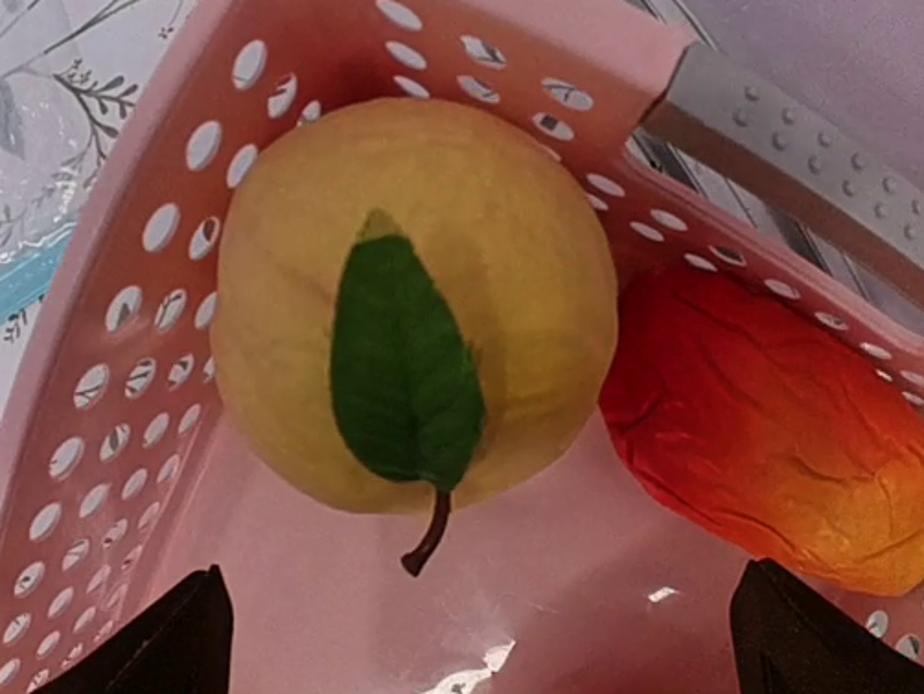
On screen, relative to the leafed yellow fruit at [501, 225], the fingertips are lower.
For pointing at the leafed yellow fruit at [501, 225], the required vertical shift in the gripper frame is up.
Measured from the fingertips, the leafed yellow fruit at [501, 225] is 61 millimeters away.
